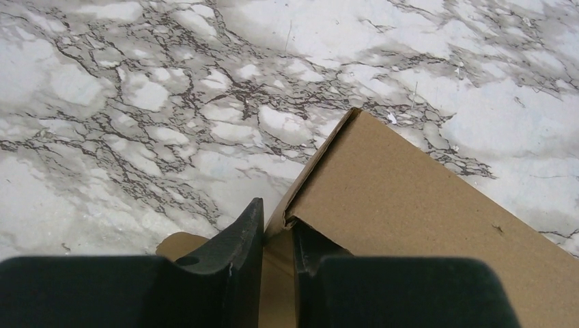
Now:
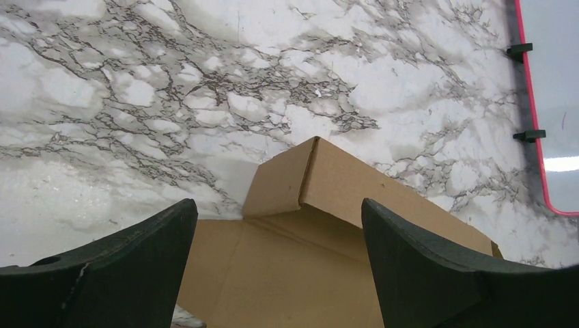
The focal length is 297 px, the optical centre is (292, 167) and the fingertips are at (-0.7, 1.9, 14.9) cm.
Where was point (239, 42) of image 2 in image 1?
[287, 51]
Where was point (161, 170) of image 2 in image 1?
[149, 189]
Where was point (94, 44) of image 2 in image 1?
[118, 44]
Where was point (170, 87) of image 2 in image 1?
[188, 93]
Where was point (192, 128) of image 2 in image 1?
[204, 142]
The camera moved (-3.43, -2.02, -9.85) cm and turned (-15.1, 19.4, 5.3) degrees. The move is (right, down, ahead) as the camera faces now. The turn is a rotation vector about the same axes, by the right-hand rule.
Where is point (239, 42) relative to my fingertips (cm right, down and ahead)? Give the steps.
Same point in image 1: (287, 51)
Lens distortion: small
With the camera's turn undone = (287, 51) rotated by (15.1, -19.4, -5.3) degrees = (153, -61)
Shift in y = -61 - 42 = -103 px
Pixels from centre = -61 - 167 = -228 px
Depth = (focal length × move down - pixels from centre × move ahead) / shift = (297 × (-2.02) - (-228) × (-9.85)) / (-103) = (-599.94 - 2245.8) / (-103) = -2845.74 / (-103) = 27.6 cm
Right of the camera = (x - centre x) × depth / focal length = (239 - 292) × 27.6 / 297 = -4.9 cm
Down from the camera = (y - centre y) × depth / focal length = (42 - 167) × 27.6 / 297 = -11.6 cm
Offset = (right, down, depth) - fingertips = (-4.9, -11.6, 27.6) - (-0.7, 1.9, 14.9) = (-4.2, -13.5, 12.7) cm
Between the fingers? no
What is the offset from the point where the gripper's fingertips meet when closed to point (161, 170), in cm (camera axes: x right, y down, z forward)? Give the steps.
Same point in image 1: (149, 189)
Lens distortion: small
With the camera's turn undone = (149, 189) rotated by (15.1, -19.4, -5.3) degrees = (-9, 127)
Shift in x = -9 - 161 = -170 px
Pixels from centre = -9 - 292 = -301 px
Depth = (focal length × move right - pixels from centre × move ahead) / shift = (297 × (-3.43) - (-301) × (-9.85)) / (-170) = (-1018.71 - 2964.85) / (-170) = -3983.56 / (-170) = 23.4 cm
Right of the camera = (x - centre x) × depth / focal length = (161 - 292) × 23.4 / 297 = -10.3 cm
Down from the camera = (y - centre y) × depth / focal length = (170 - 167) × 23.4 / 297 = 0.2 cm
Offset = (right, down, depth) - fingertips = (-10.3, 0.2, 23.4) - (-0.7, 1.9, 14.9) = (-9.6, -1.7, 8.5) cm
Between the fingers? no
